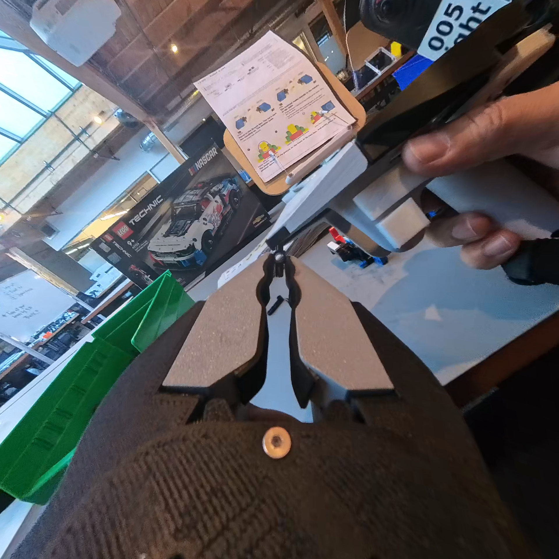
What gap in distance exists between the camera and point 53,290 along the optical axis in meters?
2.88

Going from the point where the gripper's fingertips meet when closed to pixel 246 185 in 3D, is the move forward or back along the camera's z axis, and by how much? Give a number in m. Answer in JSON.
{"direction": "forward", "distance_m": 0.522}

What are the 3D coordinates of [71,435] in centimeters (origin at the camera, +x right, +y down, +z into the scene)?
(-28.8, 21.7, 32.5)

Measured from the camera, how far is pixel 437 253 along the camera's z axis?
0.22 m

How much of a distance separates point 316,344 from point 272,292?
28.9 cm

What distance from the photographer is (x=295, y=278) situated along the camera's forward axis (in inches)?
4.31

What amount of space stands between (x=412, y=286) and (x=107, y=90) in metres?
5.39

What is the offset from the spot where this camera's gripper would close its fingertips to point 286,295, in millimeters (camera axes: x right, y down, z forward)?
(10, 37, 181)

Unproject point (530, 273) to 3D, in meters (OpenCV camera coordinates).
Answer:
(0.132, -0.003, 0.124)

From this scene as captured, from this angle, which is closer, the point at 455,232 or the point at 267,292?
the point at 267,292

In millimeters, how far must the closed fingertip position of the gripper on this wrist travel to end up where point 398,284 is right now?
134

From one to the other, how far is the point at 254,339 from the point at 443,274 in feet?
0.63

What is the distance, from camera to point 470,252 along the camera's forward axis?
0.14 metres

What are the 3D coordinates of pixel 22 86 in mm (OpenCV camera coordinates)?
(-4493, -3377, 4106)

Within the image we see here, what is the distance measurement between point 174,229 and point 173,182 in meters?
0.13

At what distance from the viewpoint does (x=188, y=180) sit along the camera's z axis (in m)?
0.64

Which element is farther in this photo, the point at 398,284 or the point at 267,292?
the point at 398,284

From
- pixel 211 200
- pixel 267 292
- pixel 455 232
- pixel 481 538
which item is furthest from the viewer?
pixel 211 200

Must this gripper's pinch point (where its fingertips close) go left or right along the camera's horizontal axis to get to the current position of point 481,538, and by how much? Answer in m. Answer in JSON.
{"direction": "right", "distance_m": 0.033}

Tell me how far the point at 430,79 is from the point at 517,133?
41 millimetres

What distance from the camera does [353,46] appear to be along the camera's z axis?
161.9cm

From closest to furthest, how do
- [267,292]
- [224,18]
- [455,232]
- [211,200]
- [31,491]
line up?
[267,292], [455,232], [31,491], [211,200], [224,18]

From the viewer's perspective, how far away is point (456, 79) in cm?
9.0

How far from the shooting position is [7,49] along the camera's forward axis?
352.0 centimetres

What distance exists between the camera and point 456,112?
0.11m

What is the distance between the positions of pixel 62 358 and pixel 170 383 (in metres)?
1.02

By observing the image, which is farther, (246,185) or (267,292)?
(246,185)
